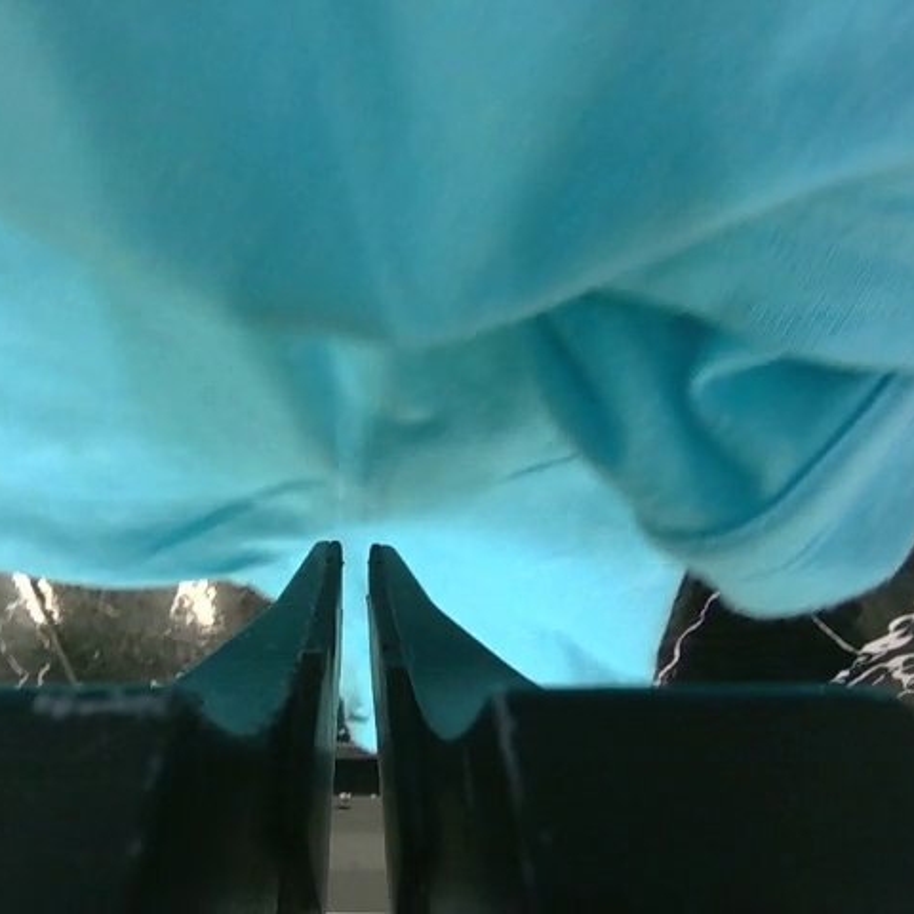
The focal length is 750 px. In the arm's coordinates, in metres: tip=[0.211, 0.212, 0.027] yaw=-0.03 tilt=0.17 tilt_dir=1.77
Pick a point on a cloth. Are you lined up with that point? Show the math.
Cloth: pixel (558, 299)
Where the gripper would land: (356, 501)
Gap right in the picture ~ 0.031 m
Gap up in the picture ~ 0.057 m
Picture right, in the arm's axes = (cos(yaw), sin(yaw)) = (cos(-0.03), sin(-0.03)) = (1.000, -0.030)
Picture up, in the arm's axes = (-sin(yaw), cos(yaw)) = (0.030, 1.000)
Move = gap right * picture right + gap up * picture up = 0.031 * (1.000, -0.030) + 0.057 * (0.030, 1.000) = (0.033, 0.056) m
New position = tip + move = (0.211, 0.212) + (0.033, 0.056) = (0.244, 0.268) m
Distance to move = sqrt(0.033**2 + 0.056**2) = 0.065 m
Lined up (within 0.02 m)? 0.065 >= 0.02, so no
